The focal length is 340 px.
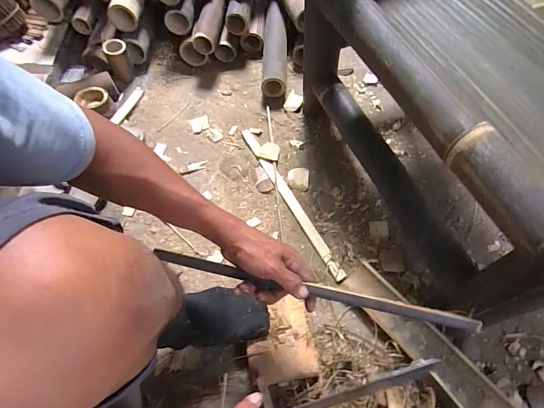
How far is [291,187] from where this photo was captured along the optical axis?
2.554 ft

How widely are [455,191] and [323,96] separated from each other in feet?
1.20

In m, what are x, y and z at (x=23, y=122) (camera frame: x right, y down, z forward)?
(-0.180, -0.059, 0.259)

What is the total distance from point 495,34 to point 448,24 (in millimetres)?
69

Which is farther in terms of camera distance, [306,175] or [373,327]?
[306,175]

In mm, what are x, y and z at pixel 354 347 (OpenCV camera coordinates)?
(148, 257, 603)

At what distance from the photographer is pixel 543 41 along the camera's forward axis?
18.89 inches

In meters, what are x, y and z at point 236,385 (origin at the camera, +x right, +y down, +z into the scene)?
(-0.060, 0.315, 0.594)

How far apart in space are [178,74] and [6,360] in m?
0.94

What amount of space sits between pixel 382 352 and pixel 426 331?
0.284 feet

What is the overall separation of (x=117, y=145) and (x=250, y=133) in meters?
0.48

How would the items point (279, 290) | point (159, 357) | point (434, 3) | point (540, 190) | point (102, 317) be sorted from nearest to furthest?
point (102, 317)
point (540, 190)
point (279, 290)
point (434, 3)
point (159, 357)

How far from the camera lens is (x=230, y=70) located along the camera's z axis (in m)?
0.96

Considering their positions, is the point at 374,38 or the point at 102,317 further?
the point at 374,38

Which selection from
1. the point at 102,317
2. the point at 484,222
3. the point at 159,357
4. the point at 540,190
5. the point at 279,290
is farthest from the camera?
the point at 484,222

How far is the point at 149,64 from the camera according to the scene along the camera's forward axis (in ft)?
3.10

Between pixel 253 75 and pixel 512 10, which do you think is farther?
pixel 253 75

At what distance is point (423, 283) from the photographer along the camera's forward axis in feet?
2.16

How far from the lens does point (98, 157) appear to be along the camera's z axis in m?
0.39

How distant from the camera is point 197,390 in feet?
1.91

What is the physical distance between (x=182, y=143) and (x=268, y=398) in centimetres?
58.8

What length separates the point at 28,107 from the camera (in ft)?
0.87

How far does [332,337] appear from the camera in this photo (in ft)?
2.02
